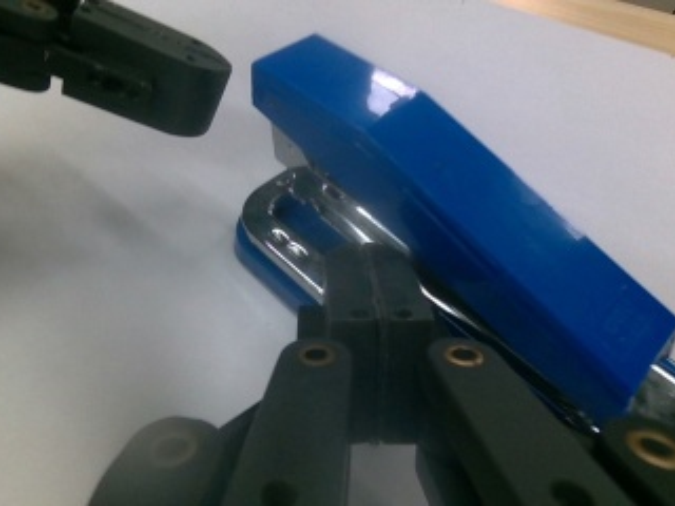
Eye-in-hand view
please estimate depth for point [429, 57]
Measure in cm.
22.6
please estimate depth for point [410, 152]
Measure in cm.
9.9
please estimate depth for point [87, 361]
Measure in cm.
12.7
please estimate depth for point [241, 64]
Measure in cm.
22.9
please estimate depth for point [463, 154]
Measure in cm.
10.0
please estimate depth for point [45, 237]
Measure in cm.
15.9
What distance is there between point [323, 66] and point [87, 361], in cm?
10.4
